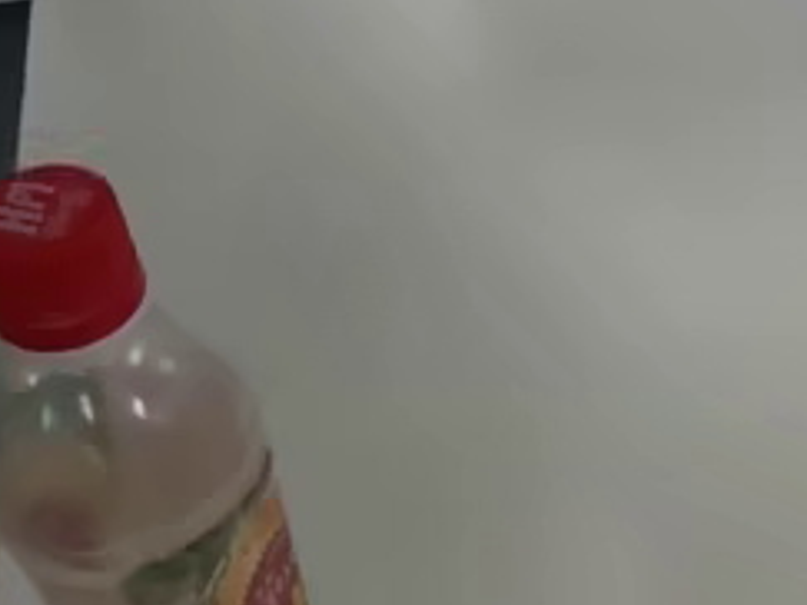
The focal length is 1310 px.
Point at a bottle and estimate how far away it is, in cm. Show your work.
Position in the image: (144, 493)
Endpoints: (20, 560), (261, 433)
Size in pixels = √((261 − 20)² + (560 − 433)²) = 272 px
Real size ≈ 5.8 cm
Distance from the camera = focal length × real size ÷ size in pixels = 1310 × 5.8 ÷ 272 = 27.9 cm
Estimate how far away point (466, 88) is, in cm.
62.8
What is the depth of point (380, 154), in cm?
59.4
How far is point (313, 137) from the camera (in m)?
0.605
